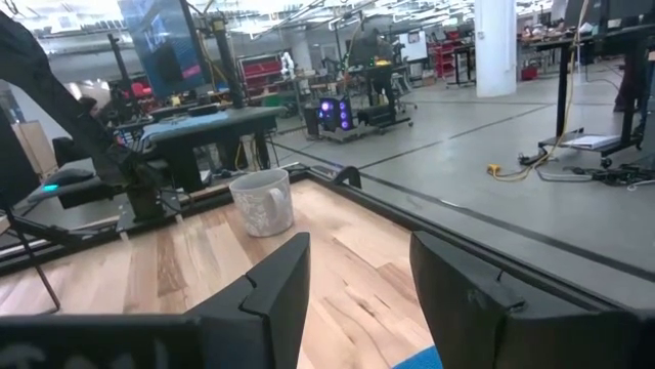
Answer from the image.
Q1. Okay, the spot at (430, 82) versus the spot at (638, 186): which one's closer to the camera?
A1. the spot at (638, 186)

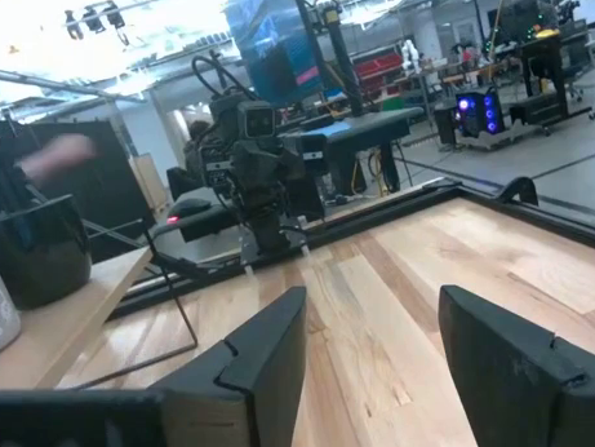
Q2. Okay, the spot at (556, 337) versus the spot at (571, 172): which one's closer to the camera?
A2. the spot at (556, 337)

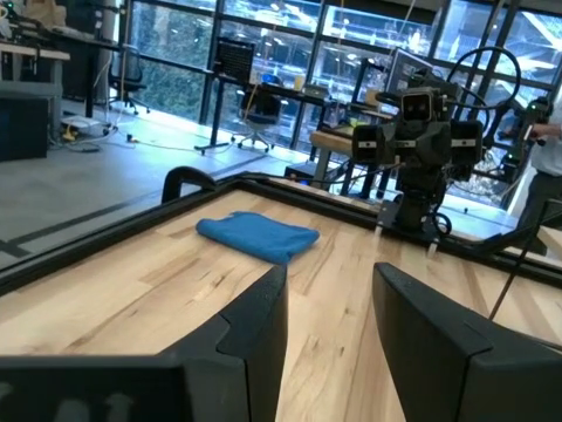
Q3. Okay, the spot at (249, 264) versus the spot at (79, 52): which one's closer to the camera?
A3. the spot at (249, 264)

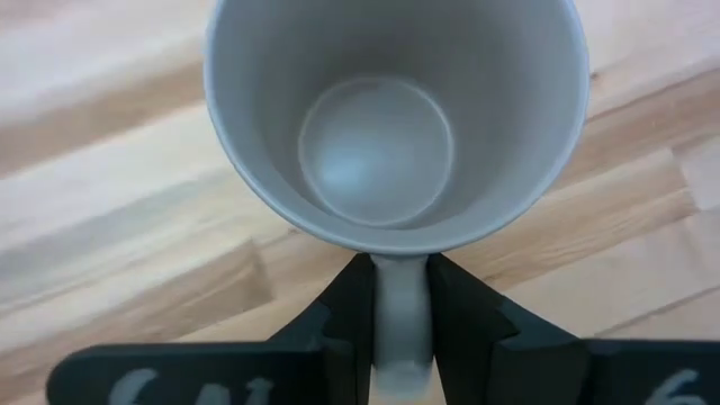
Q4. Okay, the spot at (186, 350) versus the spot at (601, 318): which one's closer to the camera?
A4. the spot at (186, 350)

